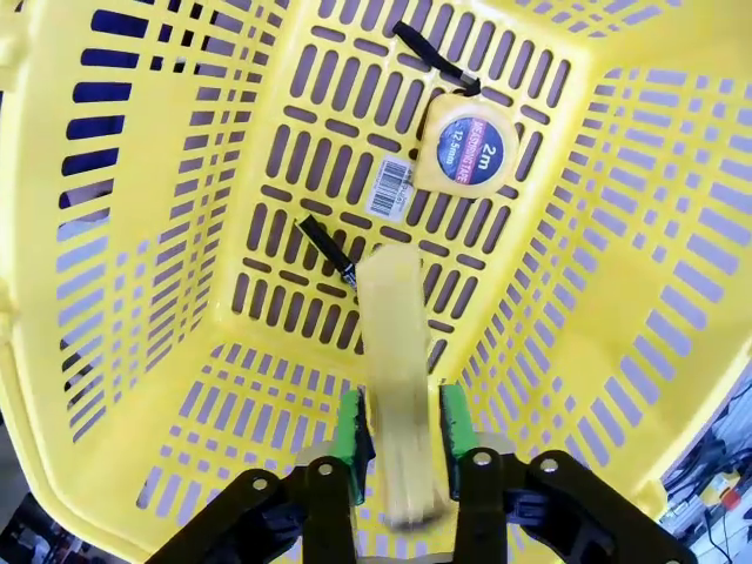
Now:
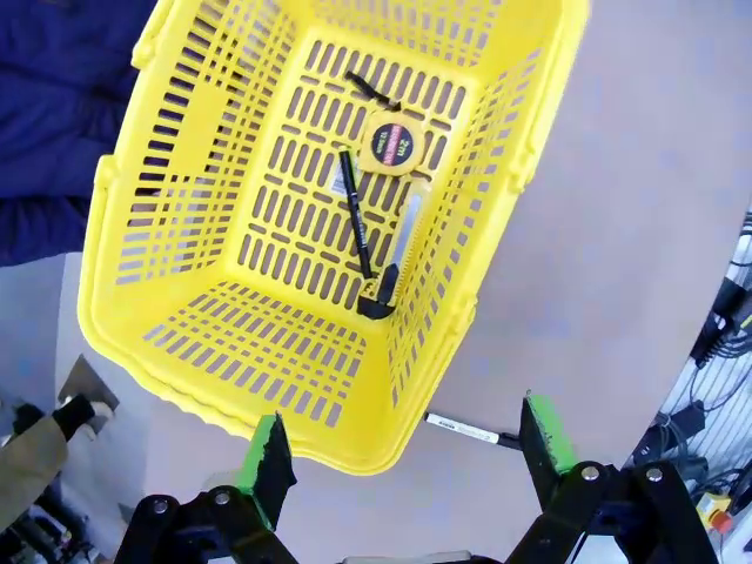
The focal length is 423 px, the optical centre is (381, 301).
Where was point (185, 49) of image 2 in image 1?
[101, 16]
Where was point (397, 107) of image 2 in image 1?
[475, 86]
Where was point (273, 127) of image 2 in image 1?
[270, 111]
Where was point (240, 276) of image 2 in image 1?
[238, 331]
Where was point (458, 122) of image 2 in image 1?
[561, 114]
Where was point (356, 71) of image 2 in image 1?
[407, 21]
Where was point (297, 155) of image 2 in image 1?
[313, 156]
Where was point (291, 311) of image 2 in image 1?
[321, 383]
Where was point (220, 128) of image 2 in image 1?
[188, 137]
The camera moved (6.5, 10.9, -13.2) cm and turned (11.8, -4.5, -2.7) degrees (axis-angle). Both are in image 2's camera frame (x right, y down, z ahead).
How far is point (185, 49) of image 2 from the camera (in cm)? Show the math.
In image 1: (101, 16)
Lens distortion: too large to triangulate
Depth ≈ 25.2 cm
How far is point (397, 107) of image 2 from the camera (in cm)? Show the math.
In image 1: (475, 86)
Lens distortion: too large to triangulate
Depth ≈ 37.8 cm
